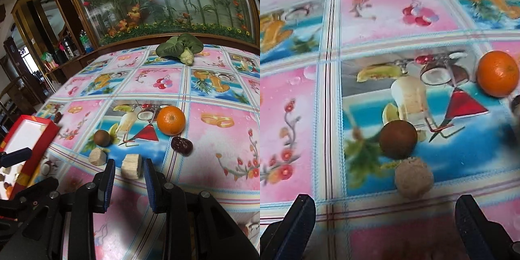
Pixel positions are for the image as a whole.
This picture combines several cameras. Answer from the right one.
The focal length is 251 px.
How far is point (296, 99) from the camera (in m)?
0.201
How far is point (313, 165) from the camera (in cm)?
16.7
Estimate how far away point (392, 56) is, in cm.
21.9
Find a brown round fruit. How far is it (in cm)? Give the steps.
Pixel: (398, 139)
Edge pixels: (398, 119), (398, 160)
Size in pixels = 160 - 119 = 41 px
Real size: about 2.5 cm
Depth = focal length * real size / size in pixels = 251 * 2.5 / 41 = 15.3 cm
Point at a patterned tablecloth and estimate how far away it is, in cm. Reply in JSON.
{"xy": [266, 117], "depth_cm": 19.4}
